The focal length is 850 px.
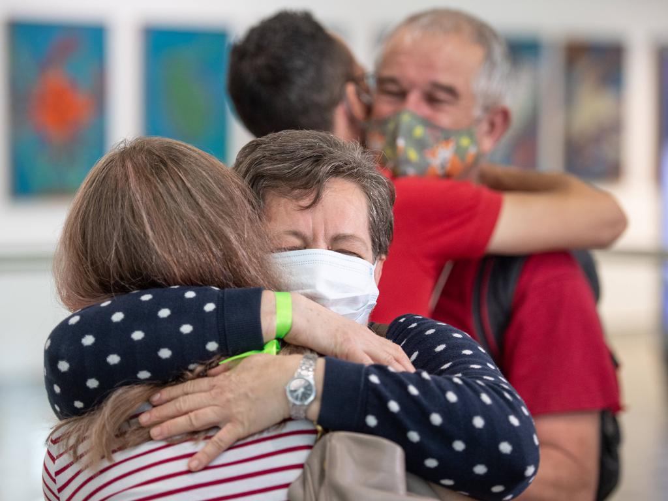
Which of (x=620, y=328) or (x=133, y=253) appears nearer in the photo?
(x=133, y=253)

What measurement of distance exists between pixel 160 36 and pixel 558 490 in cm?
643

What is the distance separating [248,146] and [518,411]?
72 centimetres

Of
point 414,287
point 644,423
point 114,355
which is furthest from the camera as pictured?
point 644,423

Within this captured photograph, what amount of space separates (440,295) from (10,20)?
238 inches

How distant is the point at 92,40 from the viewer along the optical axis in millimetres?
7516

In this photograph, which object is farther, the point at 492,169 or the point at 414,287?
the point at 492,169

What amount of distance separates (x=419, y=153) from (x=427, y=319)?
0.97 meters

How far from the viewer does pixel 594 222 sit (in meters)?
2.34

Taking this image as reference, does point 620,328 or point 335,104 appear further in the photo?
point 620,328

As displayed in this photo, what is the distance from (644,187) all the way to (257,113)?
7.68 metres

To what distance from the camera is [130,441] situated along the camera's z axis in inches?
52.9

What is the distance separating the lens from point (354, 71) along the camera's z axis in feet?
8.40

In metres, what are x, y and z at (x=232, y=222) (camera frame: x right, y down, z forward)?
(-0.17, -0.05, 1.41)

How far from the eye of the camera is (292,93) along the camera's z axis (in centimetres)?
244

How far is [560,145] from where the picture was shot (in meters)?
9.09

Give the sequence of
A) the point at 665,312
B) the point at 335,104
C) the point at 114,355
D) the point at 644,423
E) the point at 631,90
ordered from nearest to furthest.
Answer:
the point at 114,355 → the point at 335,104 → the point at 644,423 → the point at 665,312 → the point at 631,90

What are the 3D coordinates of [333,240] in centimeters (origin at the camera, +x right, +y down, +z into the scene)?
(0, -2, 155)

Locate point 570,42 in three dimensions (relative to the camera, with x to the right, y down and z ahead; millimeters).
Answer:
(2493, -2191, 8977)

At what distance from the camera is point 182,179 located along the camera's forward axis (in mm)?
1406

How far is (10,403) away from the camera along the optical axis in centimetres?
599

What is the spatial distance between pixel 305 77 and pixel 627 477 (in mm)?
3615

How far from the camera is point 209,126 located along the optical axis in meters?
7.94
